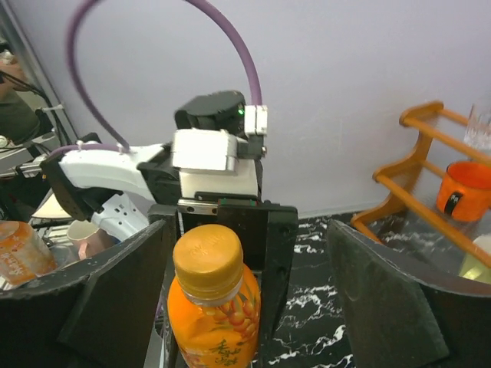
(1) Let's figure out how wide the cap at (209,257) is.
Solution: around 1.5 inches
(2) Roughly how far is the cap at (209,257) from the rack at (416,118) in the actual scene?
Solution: around 24.3 inches
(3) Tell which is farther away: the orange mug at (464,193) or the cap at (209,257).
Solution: the orange mug
